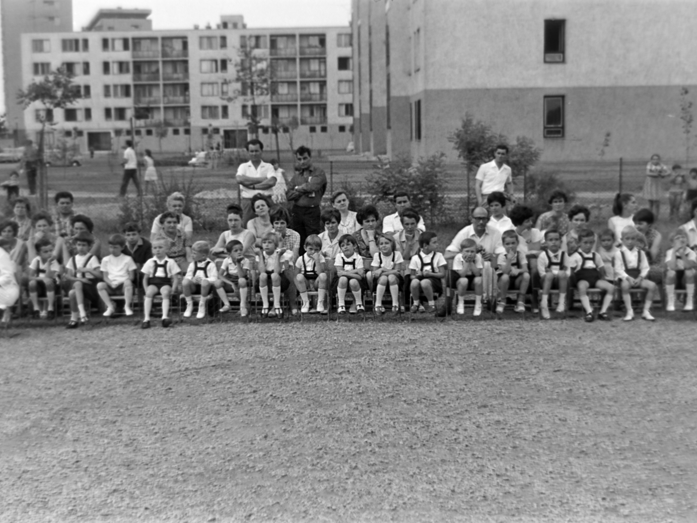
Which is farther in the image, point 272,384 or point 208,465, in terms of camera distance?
point 272,384

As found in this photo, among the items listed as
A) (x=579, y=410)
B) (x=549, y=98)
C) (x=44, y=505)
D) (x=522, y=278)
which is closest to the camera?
(x=44, y=505)

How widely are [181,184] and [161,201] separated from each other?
4073 mm

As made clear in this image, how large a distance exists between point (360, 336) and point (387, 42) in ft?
111

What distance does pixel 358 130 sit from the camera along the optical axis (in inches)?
2202

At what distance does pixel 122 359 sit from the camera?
27.7 feet

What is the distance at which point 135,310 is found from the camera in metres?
10.5

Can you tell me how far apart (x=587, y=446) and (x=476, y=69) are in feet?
87.7

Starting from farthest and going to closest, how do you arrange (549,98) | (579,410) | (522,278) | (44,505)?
(549,98), (522,278), (579,410), (44,505)

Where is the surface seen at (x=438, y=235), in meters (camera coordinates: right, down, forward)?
(1.49, -0.43, 16.16)

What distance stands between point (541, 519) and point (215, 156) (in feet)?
128

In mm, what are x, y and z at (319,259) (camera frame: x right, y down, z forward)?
(-303, -21, 10160)

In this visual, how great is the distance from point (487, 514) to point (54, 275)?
677cm

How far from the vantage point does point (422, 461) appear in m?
5.72

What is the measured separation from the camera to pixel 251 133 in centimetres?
6115

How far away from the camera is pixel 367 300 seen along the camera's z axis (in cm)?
1046

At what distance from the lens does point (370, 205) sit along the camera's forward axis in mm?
11054

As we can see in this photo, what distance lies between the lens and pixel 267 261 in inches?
406

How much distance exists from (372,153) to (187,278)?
3719 centimetres

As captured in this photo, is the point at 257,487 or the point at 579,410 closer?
the point at 257,487

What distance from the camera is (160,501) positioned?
514cm

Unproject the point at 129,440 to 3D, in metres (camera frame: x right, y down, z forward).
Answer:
(-1.39, 1.14, 6.16)
